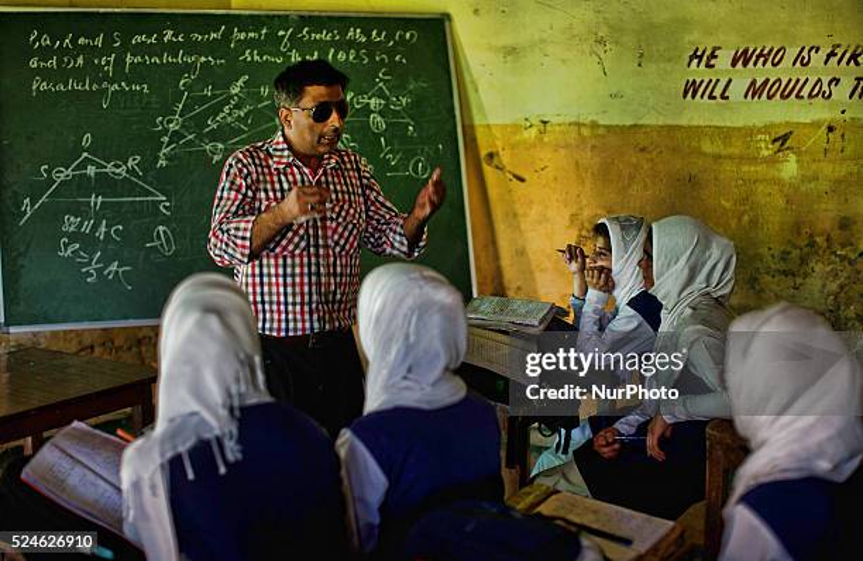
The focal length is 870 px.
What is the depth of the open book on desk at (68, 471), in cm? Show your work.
Endpoints: (21, 473), (122, 524)
Actual size ~ 25.0 cm
Apparent size = sqrt((122 - 21)**2 + (524 - 473)**2) = 113 px
Depth = focal length * actual size / apparent size = 870 * 25.0 / 113 = 192.5 cm
